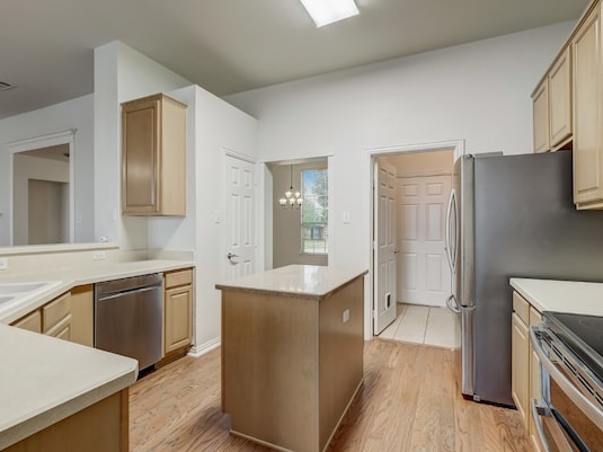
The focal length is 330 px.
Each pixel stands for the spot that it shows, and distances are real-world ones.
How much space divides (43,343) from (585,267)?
2751mm

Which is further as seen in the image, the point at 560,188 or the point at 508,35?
the point at 508,35

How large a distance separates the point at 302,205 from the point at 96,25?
4541mm

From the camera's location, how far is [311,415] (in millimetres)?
1708

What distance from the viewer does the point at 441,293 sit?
4972mm

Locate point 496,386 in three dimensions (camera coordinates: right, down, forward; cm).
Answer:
(131, 108, 226)

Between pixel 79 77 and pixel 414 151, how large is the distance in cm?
382

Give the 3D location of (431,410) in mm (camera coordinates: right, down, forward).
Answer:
(862, 1235, 2224)

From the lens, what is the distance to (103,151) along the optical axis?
10.3 ft

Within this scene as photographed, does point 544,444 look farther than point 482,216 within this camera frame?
No

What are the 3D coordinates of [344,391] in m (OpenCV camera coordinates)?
(0.27, 1.06, 2.11)

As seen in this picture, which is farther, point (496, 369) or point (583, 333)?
point (496, 369)

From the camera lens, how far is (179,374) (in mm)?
2689

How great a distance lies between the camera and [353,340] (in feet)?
7.57

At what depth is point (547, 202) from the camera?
6.98ft

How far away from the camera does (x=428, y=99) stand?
131 inches

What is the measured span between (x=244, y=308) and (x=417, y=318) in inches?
126

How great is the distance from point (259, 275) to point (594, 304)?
1778mm

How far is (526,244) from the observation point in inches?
85.1

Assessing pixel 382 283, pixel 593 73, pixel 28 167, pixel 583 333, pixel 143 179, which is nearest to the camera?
pixel 583 333

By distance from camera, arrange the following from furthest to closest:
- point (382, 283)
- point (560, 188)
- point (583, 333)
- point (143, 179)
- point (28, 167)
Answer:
point (28, 167) > point (382, 283) > point (143, 179) > point (560, 188) > point (583, 333)

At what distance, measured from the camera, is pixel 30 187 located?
17.7 ft

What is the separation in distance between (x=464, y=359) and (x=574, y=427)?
4.35 feet
